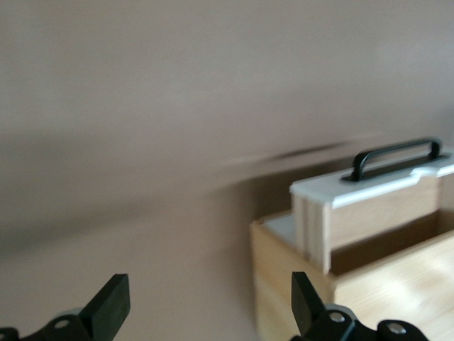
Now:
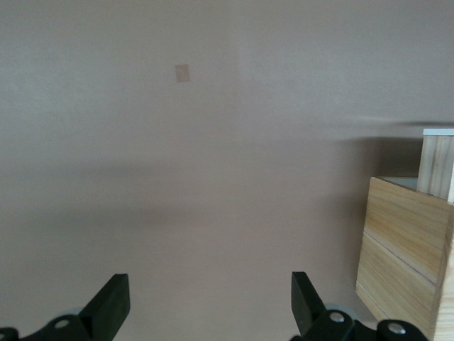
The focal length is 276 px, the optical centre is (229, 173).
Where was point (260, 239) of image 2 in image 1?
[144, 326]
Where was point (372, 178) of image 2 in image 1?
[252, 226]
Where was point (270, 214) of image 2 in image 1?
[148, 296]
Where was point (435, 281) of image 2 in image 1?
out of view
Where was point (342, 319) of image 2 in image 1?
on the gripper
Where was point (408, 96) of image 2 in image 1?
[272, 130]
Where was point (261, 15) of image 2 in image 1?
[64, 60]
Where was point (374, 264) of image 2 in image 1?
[270, 314]
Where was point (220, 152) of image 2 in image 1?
[56, 249]
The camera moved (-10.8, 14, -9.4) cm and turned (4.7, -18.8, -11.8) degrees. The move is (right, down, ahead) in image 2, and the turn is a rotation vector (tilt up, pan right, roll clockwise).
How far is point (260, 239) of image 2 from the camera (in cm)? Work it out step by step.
In image 1: (144, 326)
Lens distortion: small
With the camera's turn undone = (144, 326) rotated by (-4.7, 18.8, 11.8) degrees = (204, 335)
Parallax in y = 335 − 239 = 96 px
Pixels from centre = 335 − 173 = 162 px
Depth = (focal length × move down − pixels from centre × move ahead) ÷ parallax = (276 × 14 − 162 × (-9.4)) ÷ 96 = (3864 − (-1522.8)) ÷ 96 = 5386.8 ÷ 96 = 56.1 cm
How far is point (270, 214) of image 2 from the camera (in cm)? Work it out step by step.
In image 1: (148, 296)
Lens distortion: small
With the camera's turn undone = (148, 296) rotated by (-4.7, 18.8, 11.8) degrees = (214, 307)
Parallax in y = 307 − 214 = 93 px
Pixels from centre = 307 − 173 = 134 px
Depth = (focal length × move down − pixels from centre × move ahead) ÷ parallax = (276 × 14 − 134 × (-9.4)) ÷ 93 = (3864 − (-1259.6)) ÷ 93 = 5123.6 ÷ 93 = 55.1 cm
